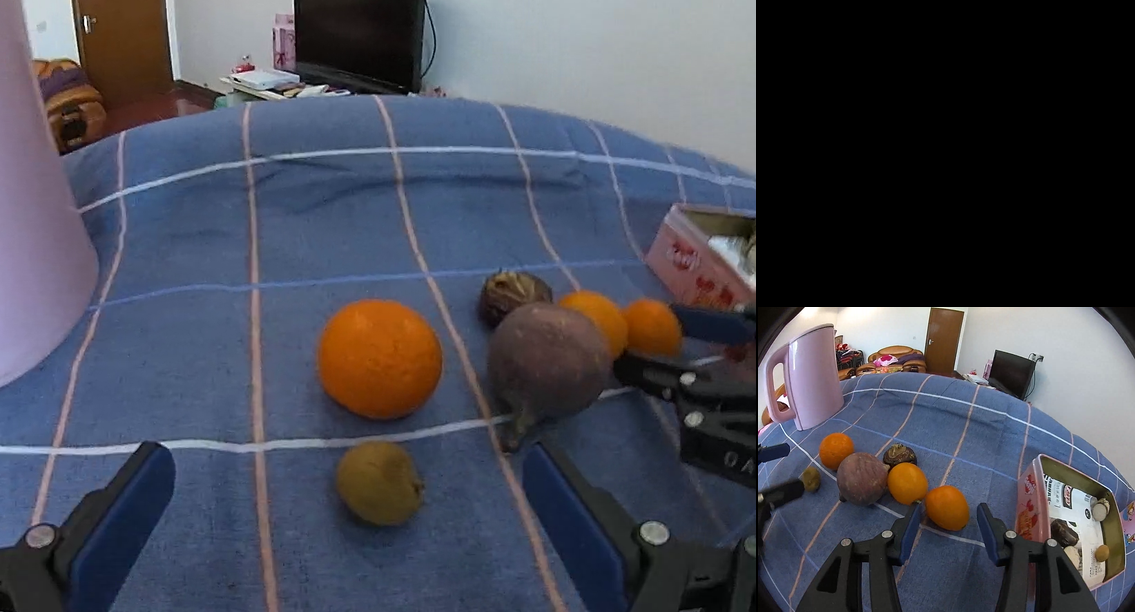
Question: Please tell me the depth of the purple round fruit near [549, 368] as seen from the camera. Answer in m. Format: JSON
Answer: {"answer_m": 0.137}

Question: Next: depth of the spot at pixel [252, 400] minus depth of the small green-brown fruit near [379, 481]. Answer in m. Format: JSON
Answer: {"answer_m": 0.037}

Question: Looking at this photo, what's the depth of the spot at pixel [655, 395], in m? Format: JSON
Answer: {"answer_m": 0.160}

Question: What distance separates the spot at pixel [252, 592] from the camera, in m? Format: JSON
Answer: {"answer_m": 0.103}

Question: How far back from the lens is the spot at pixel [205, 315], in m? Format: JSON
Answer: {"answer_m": 0.190}

